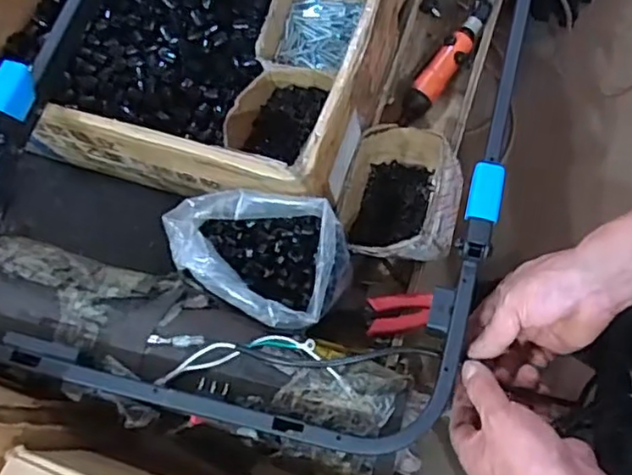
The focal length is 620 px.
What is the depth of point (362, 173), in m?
0.754
